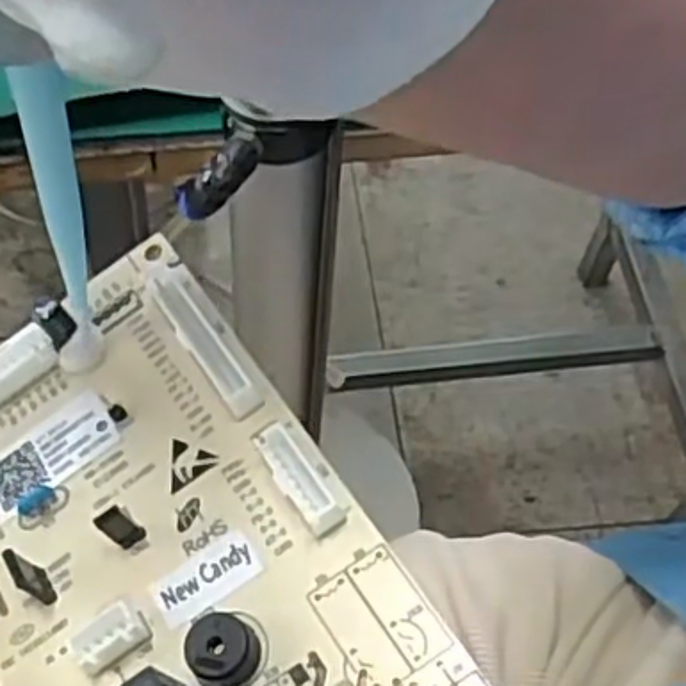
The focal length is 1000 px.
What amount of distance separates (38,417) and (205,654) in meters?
0.068

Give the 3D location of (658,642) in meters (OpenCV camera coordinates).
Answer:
(0.129, 0.124, 0.409)

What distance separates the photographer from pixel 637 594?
444 mm

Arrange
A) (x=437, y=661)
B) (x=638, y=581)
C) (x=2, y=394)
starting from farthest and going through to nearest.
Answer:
(x=638, y=581) → (x=2, y=394) → (x=437, y=661)

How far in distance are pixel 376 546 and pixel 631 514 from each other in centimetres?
104.0

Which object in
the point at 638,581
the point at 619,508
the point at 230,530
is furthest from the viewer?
the point at 619,508

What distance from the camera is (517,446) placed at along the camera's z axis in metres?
1.179

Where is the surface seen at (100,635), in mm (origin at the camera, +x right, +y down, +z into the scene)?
(-43, 52, 171)

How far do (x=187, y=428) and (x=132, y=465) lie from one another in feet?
0.042

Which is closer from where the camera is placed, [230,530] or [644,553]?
[230,530]

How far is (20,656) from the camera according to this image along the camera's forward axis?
17.3cm

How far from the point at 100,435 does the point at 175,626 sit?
44mm

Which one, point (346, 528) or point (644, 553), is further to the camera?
point (644, 553)

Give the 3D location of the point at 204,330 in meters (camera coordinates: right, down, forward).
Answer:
(-0.028, -0.002, 0.199)

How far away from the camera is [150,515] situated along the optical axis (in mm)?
182

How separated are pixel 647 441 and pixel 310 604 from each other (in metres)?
1.080

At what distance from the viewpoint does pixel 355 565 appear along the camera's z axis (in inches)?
6.61

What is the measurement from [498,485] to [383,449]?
53.2 cm

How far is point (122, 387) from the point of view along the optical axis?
0.199 metres

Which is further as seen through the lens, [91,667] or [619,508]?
[619,508]

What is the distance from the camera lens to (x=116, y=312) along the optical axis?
0.687ft

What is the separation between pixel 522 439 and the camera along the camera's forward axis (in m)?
1.185

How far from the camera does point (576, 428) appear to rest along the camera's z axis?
1195 mm
